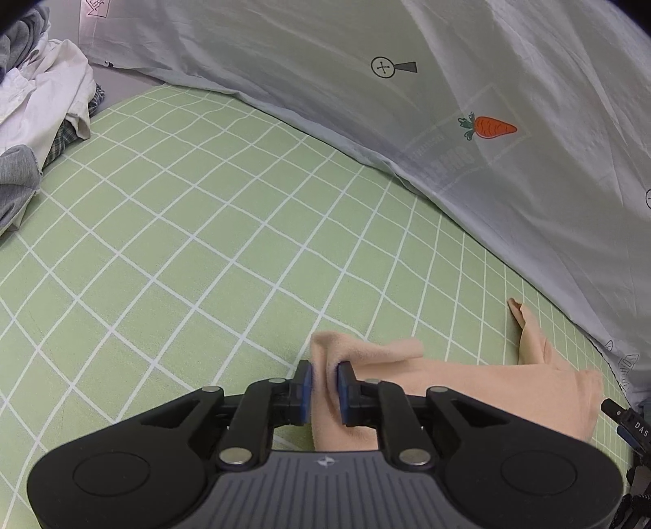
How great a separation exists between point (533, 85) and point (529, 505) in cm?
36.5

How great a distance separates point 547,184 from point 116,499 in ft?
1.472

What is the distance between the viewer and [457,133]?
295 millimetres

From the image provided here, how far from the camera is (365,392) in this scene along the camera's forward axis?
10.5 cm

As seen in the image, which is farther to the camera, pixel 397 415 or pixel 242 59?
pixel 242 59

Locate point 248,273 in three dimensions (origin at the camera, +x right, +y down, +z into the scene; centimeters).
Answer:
(-5.6, -1.8, 21.9)

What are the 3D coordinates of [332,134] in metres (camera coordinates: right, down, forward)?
(0.009, -0.197, 0.333)

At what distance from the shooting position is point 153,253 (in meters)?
0.198

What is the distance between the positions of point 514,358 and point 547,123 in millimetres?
273

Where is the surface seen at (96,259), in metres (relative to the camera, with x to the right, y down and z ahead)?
(-0.169, -0.028, 0.178)

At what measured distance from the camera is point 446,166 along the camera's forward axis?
0.337 m

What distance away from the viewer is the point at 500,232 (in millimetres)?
368

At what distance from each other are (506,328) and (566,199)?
0.653ft

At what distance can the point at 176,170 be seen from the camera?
241 millimetres

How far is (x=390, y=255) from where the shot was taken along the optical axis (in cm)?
28.1

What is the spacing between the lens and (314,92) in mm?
309

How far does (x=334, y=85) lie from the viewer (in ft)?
0.967

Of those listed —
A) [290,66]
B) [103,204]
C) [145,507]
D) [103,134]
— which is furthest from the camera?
[290,66]

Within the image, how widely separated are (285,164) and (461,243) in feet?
0.735

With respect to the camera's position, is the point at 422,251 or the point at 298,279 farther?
the point at 422,251

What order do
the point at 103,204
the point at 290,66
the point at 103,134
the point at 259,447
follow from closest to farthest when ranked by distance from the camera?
the point at 259,447
the point at 103,204
the point at 103,134
the point at 290,66

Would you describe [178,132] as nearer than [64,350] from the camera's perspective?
No

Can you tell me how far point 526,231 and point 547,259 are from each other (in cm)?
6.2
